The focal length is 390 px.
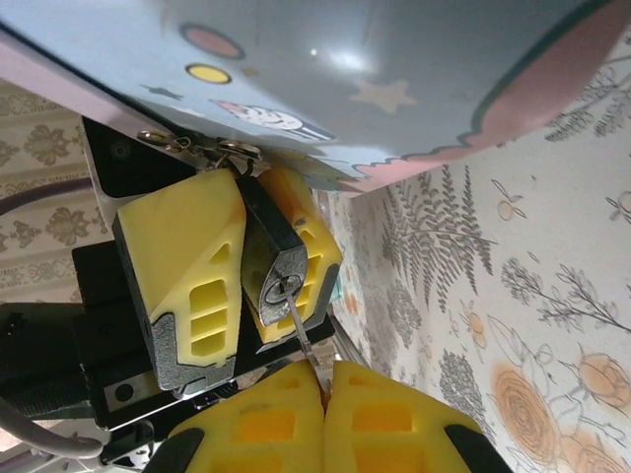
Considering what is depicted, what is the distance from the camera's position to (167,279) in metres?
0.094

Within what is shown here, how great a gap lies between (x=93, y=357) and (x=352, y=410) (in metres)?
0.110

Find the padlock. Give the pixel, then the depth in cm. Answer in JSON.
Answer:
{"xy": [270, 257], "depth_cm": 9.3}

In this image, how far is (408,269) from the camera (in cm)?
26.9

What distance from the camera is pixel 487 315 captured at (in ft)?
0.588

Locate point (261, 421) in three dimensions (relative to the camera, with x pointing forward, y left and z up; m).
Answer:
(0.072, 0.011, -0.035)

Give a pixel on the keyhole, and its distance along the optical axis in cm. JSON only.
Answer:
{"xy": [285, 288], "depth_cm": 10.2}

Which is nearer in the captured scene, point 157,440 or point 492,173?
point 492,173

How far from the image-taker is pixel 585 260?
11.7cm

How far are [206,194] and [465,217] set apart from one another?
13.0 centimetres

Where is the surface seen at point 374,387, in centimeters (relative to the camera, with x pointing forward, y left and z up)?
(7.6, -1.1, -3.0)

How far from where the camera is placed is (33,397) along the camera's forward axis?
0.186 meters

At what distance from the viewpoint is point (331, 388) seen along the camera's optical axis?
0.076 meters

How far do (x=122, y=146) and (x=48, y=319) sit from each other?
11.0 cm

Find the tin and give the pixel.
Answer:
(413, 79)

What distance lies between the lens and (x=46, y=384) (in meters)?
0.187

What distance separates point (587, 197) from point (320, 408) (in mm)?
99

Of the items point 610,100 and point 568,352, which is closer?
point 610,100

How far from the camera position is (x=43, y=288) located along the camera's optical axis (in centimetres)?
67.0

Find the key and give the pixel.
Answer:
[301,330]

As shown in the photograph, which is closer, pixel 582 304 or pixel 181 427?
pixel 181 427
